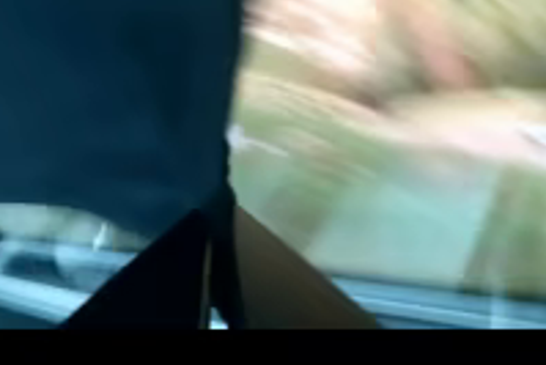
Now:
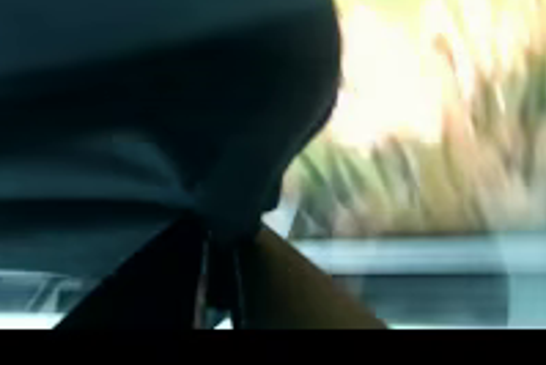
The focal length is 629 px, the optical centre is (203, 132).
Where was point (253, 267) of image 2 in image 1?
on the gripper
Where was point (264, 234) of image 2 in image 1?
on the gripper
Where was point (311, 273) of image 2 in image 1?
on the gripper
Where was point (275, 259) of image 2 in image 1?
on the gripper
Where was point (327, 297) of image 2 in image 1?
on the gripper
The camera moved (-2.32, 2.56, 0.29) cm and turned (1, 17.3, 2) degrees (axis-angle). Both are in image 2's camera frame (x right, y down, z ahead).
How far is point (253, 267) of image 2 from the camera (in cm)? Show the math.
Match in image 1: it moves with the camera, so can't triangulate
Depth by eye ≈ 12.1 cm
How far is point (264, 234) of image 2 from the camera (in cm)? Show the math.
Match in image 1: it moves with the camera, so can't triangulate
Depth by eye ≈ 13.9 cm
